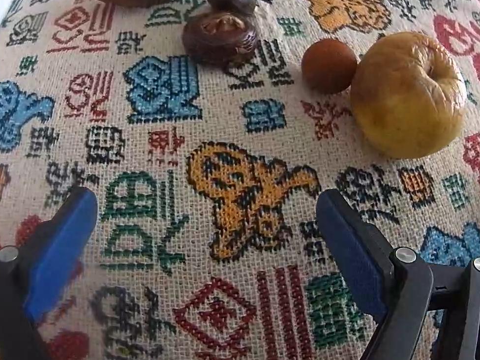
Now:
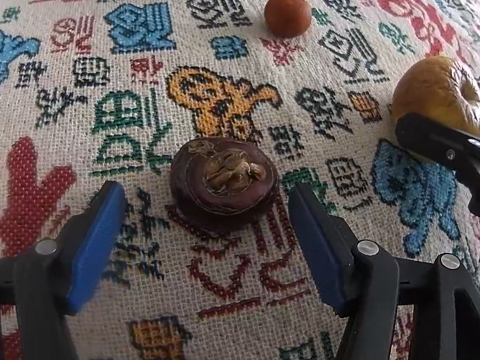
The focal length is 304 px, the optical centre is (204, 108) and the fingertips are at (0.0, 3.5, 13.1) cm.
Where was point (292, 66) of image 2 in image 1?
[336, 138]
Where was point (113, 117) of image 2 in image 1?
[125, 203]
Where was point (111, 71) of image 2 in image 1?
[126, 145]
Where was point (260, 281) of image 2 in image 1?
out of view
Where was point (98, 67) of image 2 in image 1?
[113, 139]
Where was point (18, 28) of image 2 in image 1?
[33, 83]
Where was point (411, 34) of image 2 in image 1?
[473, 78]
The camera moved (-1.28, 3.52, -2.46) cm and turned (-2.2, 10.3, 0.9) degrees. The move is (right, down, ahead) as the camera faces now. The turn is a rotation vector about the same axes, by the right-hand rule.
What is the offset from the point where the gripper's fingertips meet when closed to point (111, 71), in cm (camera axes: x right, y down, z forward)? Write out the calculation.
In image 1: (126, 145)
Lens distortion: small
With the camera's turn undone = (126, 145) rotated by (2.2, -10.3, -0.9) degrees = (65, 137)
Disparity in y = 137 − 71 = 66 px
Pixels from centre = 137 − 108 = 29 px
Depth = (focal length × move down − pixels from centre × move ahead) ÷ disparity = (304 × 3.52 − 29 × (-2.46)) ÷ 66 = (1070.08 − (-71.34)) ÷ 66 = 1141.42 ÷ 66 = 17.3 cm
Right of the camera ≈ -5.5 cm
Down from the camera ≈ -2.2 cm
Offset = (right, down, depth) − fingertips = (-5.5, -2.2, 17.3) − (0.0, 3.5, 13.1) = (-5.5, -5.7, 4.2) cm
Would the fingertips close on that exact spot? no
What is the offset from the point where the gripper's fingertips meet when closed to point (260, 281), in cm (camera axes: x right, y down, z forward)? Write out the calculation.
In image 1: out of view, so can't triangulate
Estimated depth ≈ 11.1 cm
Right of the camera ≈ 2.3 cm
Down from the camera ≈ 7.2 cm
Offset = (right, down, depth) − fingertips = (2.3, 7.2, 11.1) − (0.0, 3.5, 13.1) = (2.3, 3.7, -2.0) cm
Would the fingertips close on that exact spot? no
